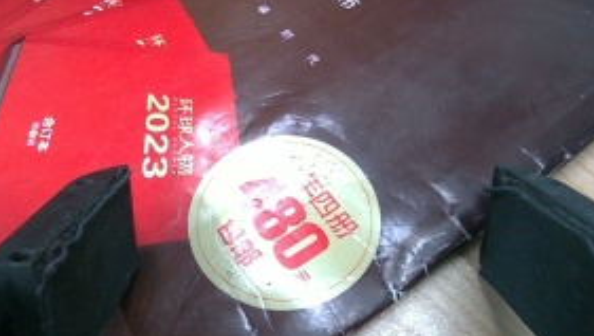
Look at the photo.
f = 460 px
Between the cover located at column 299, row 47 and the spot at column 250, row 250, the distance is 6 cm.
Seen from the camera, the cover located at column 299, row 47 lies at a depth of 13 cm.
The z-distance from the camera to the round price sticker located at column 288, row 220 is 10 cm.
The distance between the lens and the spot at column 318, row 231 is 10 cm.
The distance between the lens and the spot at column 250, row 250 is 10 cm.
